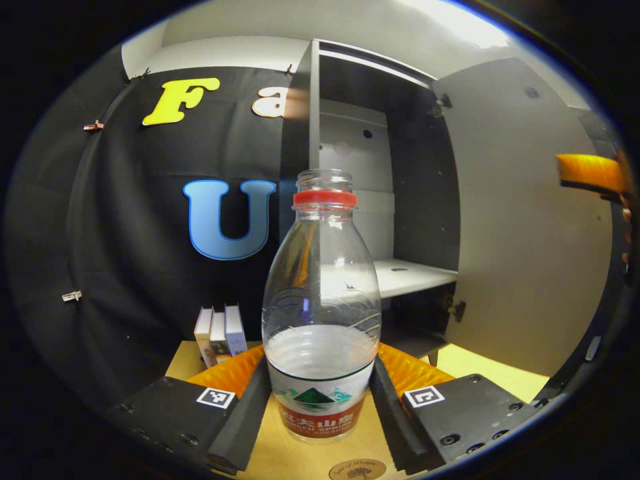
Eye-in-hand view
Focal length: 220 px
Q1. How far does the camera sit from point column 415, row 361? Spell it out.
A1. Nine centimetres.

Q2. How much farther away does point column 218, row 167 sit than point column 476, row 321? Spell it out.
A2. Twenty-eight centimetres.

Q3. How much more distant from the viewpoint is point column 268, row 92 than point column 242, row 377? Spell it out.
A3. Sixty-one centimetres.

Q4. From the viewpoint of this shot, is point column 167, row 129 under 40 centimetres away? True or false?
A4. False.

